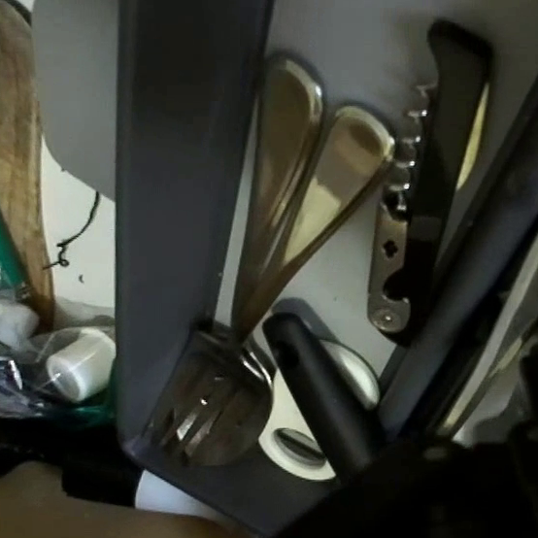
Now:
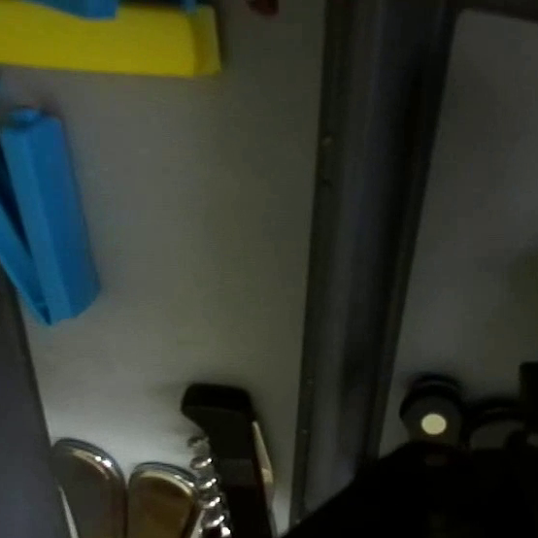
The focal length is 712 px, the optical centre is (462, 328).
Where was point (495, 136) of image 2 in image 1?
out of view
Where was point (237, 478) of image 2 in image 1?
[441, 147]
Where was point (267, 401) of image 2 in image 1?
[508, 64]
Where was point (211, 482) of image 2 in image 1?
[414, 140]
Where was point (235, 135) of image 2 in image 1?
out of view
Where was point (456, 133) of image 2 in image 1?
out of view
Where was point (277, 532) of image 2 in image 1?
[448, 225]
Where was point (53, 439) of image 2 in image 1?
[270, 48]
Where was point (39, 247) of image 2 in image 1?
out of view
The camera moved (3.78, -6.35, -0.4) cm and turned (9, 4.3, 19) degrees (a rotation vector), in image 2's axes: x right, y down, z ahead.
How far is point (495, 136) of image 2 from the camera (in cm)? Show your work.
Same point in image 1: out of view, so can't triangulate
Depth by eye ~ 16.6 cm
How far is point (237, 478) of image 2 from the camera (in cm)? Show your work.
Same point in image 1: (441, 147)
Lens distortion: small
With the camera's turn undone = (441, 147) rotated by (-9, -4.3, -19) degrees = (351, 285)
Parallax in y = 285 - 478 = -193 px
Pixels from centre = 285 - 328 = -43 px
Depth = (focal length * move down - pixels from centre * move ahead) / parallax = (712 * (-6.35) - (-43) * (-0.4)) / (-193) = (-4521.2 - 17.2) / (-193) = -4538.4 / (-193) = 23.5 cm
